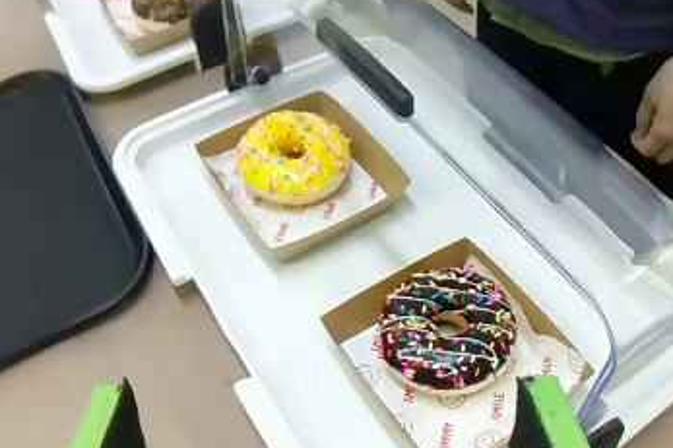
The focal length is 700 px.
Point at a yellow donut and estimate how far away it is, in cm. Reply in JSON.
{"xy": [295, 160], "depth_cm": 58.1}
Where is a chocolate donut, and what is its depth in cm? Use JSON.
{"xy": [458, 299], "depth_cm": 46.7}
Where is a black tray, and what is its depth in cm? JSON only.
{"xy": [2, 237], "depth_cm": 56.4}
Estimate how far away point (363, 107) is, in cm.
65.6
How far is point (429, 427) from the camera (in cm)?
44.0
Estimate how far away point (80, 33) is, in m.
0.763
